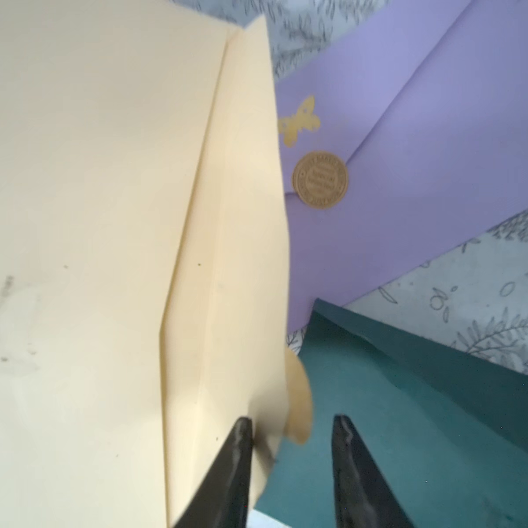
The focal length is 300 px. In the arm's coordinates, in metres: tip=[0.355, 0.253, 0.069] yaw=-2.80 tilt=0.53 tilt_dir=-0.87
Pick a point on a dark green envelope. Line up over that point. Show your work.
Dark green envelope: pixel (493, 449)
Spot straight below the gripper: (293, 432)
Gap right in the image ≈ 0.080 m
Gap up in the image ≈ -0.025 m
Image right, in the arm's axes = (cos(yaw), sin(yaw)) = (cos(-2.80), sin(-2.80)) = (-0.942, -0.335)
Image up, in the arm's axes = (-sin(yaw), cos(yaw)) = (0.335, -0.942)
Move = gap right × image right + gap up × image up = 0.080 × (-0.942, -0.335) + (-0.025) × (0.335, -0.942) = (-0.084, -0.003) m
Goal = tip + move = (0.355, 0.253) + (-0.084, -0.003) = (0.271, 0.250) m
Distance to move = √((-0.084)² + (-0.003)²) = 0.084 m
Already lined up (within 0.02 m)? 0.084 ≥ 0.02, so no
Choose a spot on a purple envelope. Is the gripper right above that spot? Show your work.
Purple envelope: pixel (441, 97)
Spot straight below the gripper: (293, 432)
Gap right in the image ≈ 0.058 m
Gap up in the image ≈ 0.124 m
Image right, in the arm's axes = (cos(yaw), sin(yaw)) = (cos(-2.80), sin(-2.80)) = (-0.942, -0.335)
Image up, in the arm's axes = (-sin(yaw), cos(yaw)) = (0.335, -0.942)
Move = gap right × image right + gap up × image up = 0.058 × (-0.942, -0.335) + 0.124 × (0.335, -0.942) = (-0.013, -0.136) m
Goal = tip + move = (0.355, 0.253) + (-0.013, -0.136) = (0.342, 0.117) m
Distance to move = √((-0.013)² + (-0.136)²) = 0.137 m
Lined up (within 0.02 m)? 0.137 ≥ 0.02, so no
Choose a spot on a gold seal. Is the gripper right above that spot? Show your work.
Gold seal: pixel (320, 174)
Spot straight below the gripper: (293, 432)
Gap right in the image ≈ 0.002 m
Gap up in the image ≈ 0.094 m
Image right, in the arm's axes = (cos(yaw), sin(yaw)) = (cos(-2.80), sin(-2.80)) = (-0.942, -0.335)
Image up, in the arm's axes = (-sin(yaw), cos(yaw)) = (0.335, -0.942)
Move = gap right × image right + gap up × image up = 0.002 × (-0.942, -0.335) + 0.094 × (0.335, -0.942) = (0.030, -0.089) m
Goal = tip + move = (0.355, 0.253) + (0.030, -0.089) = (0.385, 0.164) m
Distance to move = √(0.030² + (-0.089)²) = 0.094 m
Lined up (within 0.02 m)? 0.094 ≥ 0.02, so no
